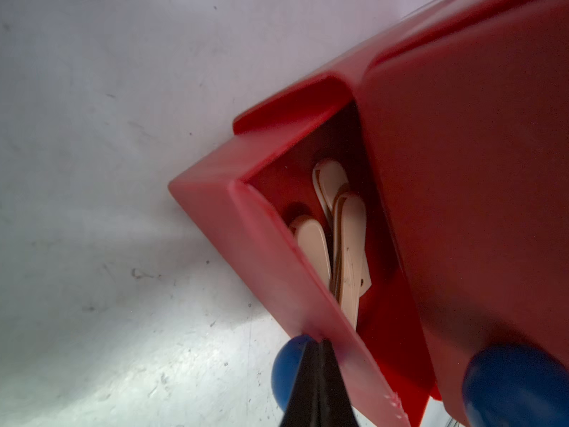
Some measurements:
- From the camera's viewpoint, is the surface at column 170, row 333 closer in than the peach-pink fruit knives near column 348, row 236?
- yes
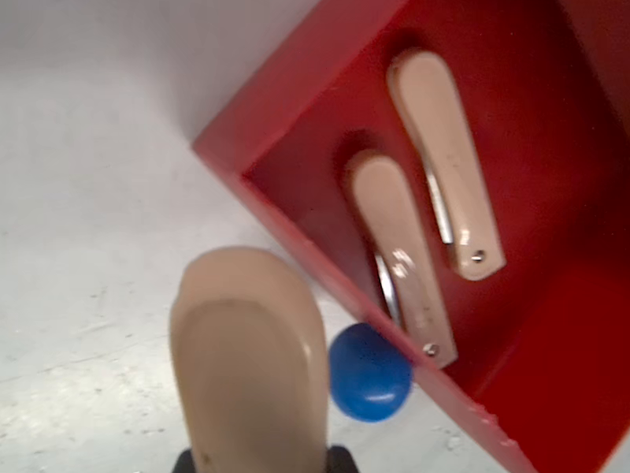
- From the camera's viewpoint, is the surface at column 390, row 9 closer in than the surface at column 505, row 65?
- yes
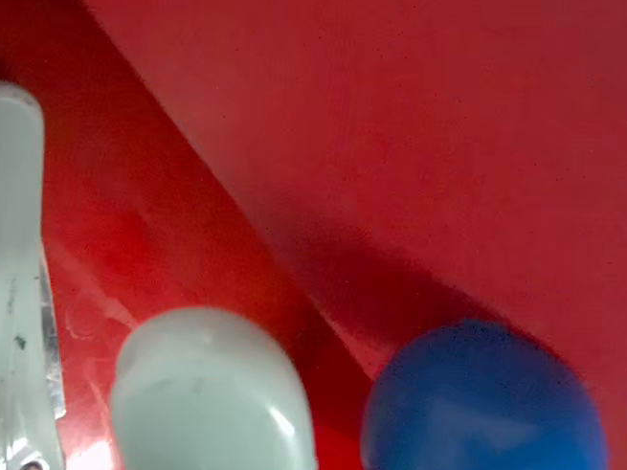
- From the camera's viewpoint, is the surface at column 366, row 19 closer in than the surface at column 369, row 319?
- yes
